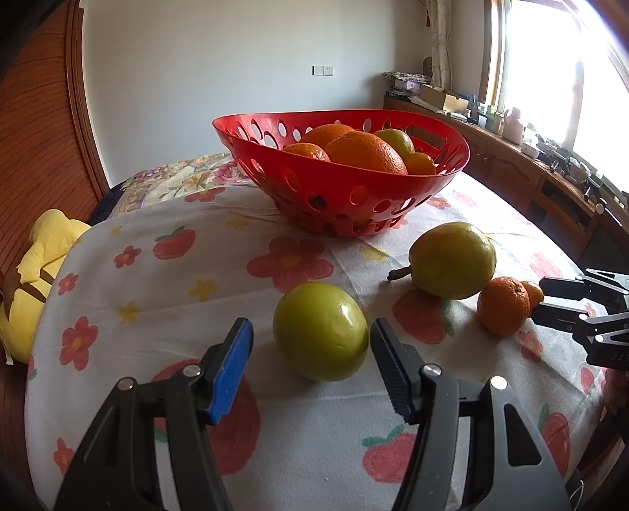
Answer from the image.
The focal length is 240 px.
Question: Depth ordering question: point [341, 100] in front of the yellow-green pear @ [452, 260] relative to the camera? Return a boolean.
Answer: False

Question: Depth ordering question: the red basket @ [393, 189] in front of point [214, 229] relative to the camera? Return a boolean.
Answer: True

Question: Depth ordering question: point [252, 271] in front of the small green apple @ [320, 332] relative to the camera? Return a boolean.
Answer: False

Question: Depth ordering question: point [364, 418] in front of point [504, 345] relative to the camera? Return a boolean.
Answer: True

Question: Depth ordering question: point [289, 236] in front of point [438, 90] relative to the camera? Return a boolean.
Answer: True

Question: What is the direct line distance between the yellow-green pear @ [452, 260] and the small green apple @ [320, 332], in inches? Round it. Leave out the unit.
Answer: 4

